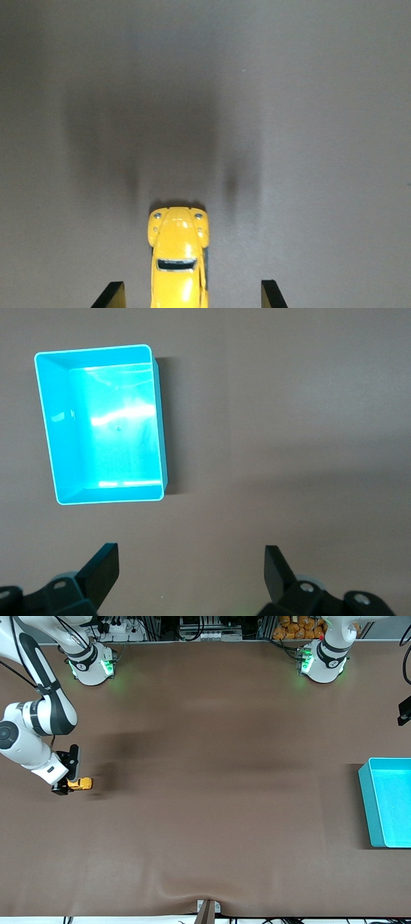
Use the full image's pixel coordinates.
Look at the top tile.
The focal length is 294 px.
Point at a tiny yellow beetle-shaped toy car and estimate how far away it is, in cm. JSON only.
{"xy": [177, 280], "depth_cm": 19.7}
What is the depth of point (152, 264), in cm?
20.1
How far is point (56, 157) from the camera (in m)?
0.22
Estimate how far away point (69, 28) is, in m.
0.21
